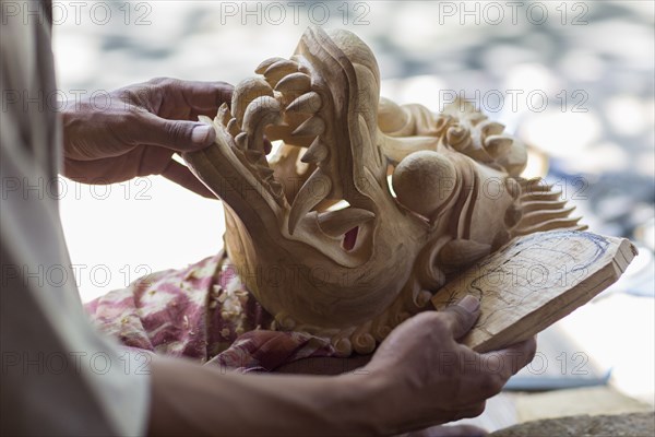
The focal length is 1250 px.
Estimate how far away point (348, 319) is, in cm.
102.7
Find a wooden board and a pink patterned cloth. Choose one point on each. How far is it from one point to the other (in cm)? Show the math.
Wooden board: pixel (535, 283), depth ≈ 99.6 cm
Pink patterned cloth: pixel (202, 320), depth ≈ 104.3 cm
Gap across the image ≈ 27.2 cm
Depth gap = 104.3 - 99.6 = 4.7 cm
Straight-line distance = √(gap across the image² + depth gap²) = √(27.2² + 4.7²) = 27.6 cm
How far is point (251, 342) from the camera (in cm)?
100.8
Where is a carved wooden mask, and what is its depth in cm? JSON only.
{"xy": [361, 192], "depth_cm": 99.8}
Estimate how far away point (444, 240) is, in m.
1.04
